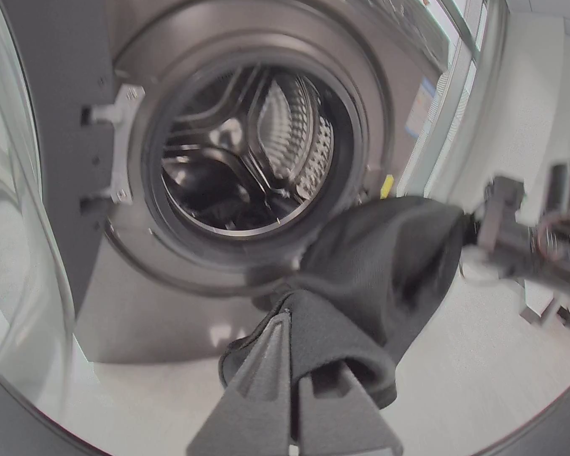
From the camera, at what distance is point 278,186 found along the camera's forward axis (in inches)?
25.92

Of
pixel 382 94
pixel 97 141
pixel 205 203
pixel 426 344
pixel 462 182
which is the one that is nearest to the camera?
pixel 97 141

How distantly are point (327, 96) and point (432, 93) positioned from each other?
0.24 m

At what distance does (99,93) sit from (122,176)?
10.8cm

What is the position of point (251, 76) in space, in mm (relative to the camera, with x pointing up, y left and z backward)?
(360, 82, -445)

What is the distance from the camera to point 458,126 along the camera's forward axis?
1.58 meters

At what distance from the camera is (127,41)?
135 mm

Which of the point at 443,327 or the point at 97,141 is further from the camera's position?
the point at 443,327

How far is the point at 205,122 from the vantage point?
0.45 meters

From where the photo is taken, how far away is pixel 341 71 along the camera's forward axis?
0.815 feet

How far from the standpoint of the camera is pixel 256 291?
404mm

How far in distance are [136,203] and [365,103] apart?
349mm

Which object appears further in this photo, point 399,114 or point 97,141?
point 399,114

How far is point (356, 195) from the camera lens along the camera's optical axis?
0.39 meters

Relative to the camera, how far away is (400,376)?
569 mm

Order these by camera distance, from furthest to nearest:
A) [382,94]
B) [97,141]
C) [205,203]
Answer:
[205,203] → [382,94] → [97,141]

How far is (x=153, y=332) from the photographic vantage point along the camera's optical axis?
1.144ft

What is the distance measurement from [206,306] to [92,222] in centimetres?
24.9

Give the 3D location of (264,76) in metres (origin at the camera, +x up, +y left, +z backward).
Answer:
(0.370, 0.051, -0.459)

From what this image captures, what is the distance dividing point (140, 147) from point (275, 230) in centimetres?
28.2

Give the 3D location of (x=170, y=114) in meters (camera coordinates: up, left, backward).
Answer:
(0.116, 0.121, -0.195)

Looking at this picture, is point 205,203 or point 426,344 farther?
point 426,344

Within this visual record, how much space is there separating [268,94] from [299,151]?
0.635 ft
